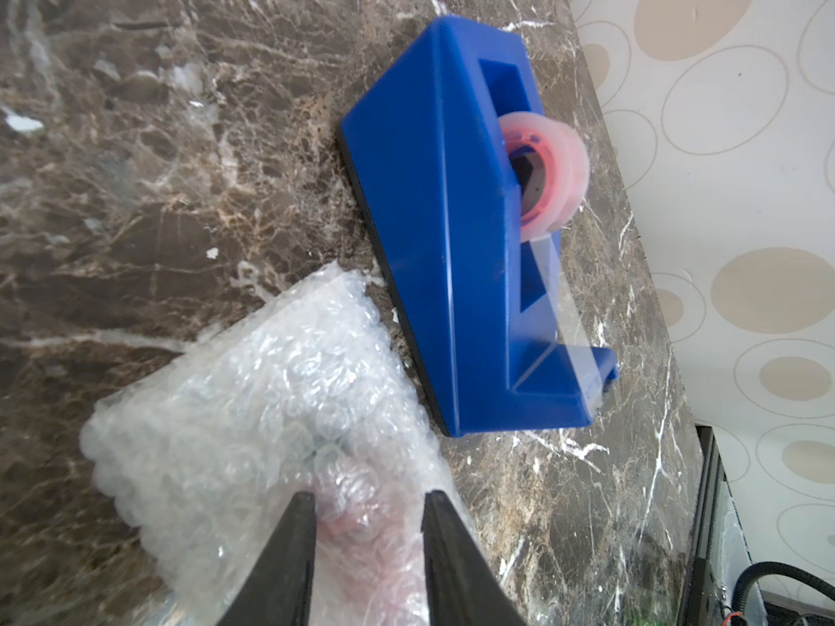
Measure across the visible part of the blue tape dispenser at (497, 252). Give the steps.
Real size ≈ 14.3 cm
Opposite edges: (424, 31), (555, 428)
Size in pixels = √((555 - 424)² + (428 - 31)²) = 418 px
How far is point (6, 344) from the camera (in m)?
0.088
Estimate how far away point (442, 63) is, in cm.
11.8
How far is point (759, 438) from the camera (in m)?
0.485
